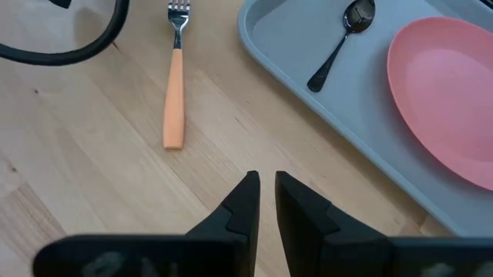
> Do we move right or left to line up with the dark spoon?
Right.
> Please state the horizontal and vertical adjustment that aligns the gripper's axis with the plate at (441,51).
Right 262 millimetres, then up 50 millimetres.
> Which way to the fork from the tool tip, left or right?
Left.
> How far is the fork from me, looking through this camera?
280 millimetres.
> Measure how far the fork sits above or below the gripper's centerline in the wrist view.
Up 82 millimetres.
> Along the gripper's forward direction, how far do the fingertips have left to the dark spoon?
267 millimetres.
